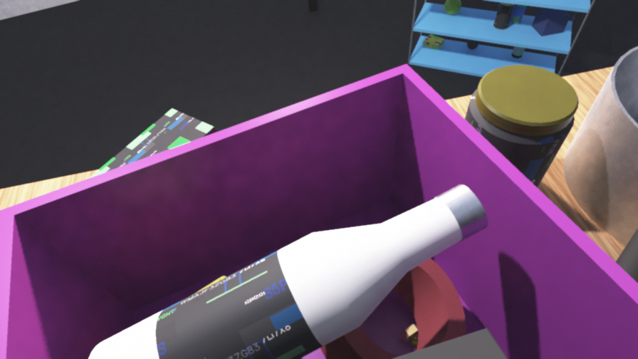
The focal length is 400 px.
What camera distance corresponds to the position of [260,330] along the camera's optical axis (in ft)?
0.66

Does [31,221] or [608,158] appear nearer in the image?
[31,221]

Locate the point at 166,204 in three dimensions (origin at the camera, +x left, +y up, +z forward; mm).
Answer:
(115, -19, 298)

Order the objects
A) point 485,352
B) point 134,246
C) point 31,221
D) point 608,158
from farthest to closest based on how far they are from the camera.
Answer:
point 608,158 > point 134,246 > point 31,221 > point 485,352

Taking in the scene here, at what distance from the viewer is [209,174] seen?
0.29 metres

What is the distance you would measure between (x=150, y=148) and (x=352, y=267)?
11.29 inches

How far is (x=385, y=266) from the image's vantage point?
0.22 meters

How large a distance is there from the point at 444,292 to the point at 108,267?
10.55 inches

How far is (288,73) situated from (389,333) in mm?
1925

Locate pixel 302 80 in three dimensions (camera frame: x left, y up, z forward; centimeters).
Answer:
(8.4, 51.6, 207.1)

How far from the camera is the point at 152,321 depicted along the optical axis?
0.22 m

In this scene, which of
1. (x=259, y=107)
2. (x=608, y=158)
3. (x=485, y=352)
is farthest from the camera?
(x=259, y=107)

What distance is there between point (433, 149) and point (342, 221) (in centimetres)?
14.8

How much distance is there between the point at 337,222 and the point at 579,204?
0.835ft

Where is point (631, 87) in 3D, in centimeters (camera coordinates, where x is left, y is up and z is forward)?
(-34.4, 10.1, 43.6)

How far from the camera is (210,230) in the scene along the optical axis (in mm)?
342

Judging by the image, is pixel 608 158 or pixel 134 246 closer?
pixel 134 246

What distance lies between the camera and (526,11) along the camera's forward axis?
2311 millimetres

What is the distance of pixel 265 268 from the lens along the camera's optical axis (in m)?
0.22

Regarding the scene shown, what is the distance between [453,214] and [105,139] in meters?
2.02

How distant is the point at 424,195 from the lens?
353 millimetres

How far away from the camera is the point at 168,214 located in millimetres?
306

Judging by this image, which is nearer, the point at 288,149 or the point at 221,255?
the point at 288,149
